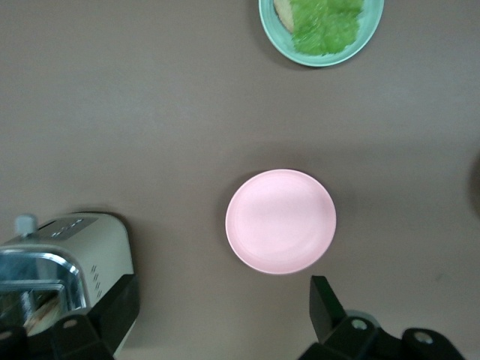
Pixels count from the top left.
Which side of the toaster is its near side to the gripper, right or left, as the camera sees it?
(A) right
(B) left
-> A
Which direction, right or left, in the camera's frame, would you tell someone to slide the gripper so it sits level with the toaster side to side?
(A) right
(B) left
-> B
